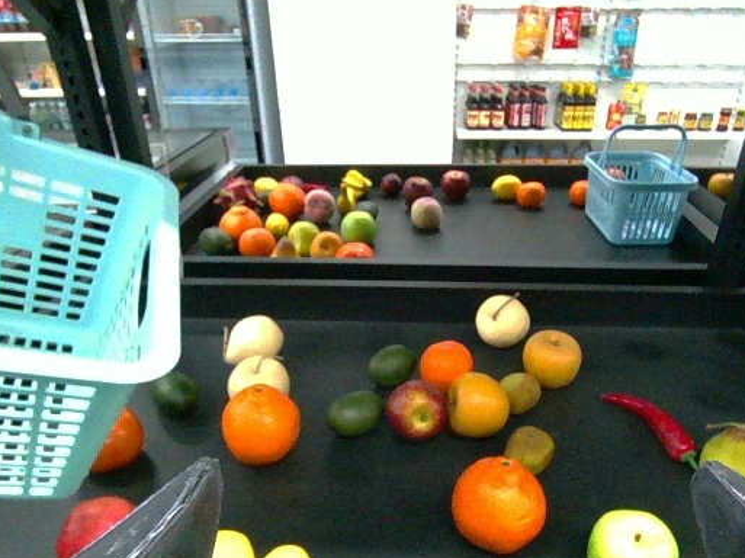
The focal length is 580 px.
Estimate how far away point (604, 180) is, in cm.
149.2
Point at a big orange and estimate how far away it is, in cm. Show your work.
Position in the image: (501, 504)
Edge pixels: (463, 471), (532, 540)
Size in the image = sqrt((532 - 463)^2 + (540 - 471)^2) = 98 px
Real size: about 9.7 cm
Depth = focal length * real size / size in the image = 580 * 9.7 / 98 = 57.4 cm
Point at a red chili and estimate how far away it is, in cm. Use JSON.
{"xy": [654, 423], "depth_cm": 78.4}
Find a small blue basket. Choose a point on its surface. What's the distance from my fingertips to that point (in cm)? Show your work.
Where the fingertips would meet: at (450, 481), depth: about 10.0 cm
Small blue basket: at (641, 193), depth: about 144.8 cm
Forward = object depth - fingertip depth = 144.8 - 10.0 = 134.8 cm
Right of the fingertips: about 58.5 cm
Down from the fingertips: about -41.9 cm
Straight-line distance = sqrt(forward^2 + right^2 + down^2) = sqrt(134.8^2 + 58.5^2 + (-41.9)^2) = 152.8 cm
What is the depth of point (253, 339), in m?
0.886
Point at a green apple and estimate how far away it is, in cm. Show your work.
Position in the image: (635, 554)
Edge pixels: (587, 555), (678, 555)
Size in the image = 678 - 587 = 91 px
Real size: about 8.3 cm
Depth = focal length * real size / size in the image = 580 * 8.3 / 91 = 52.9 cm
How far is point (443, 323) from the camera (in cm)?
106.2
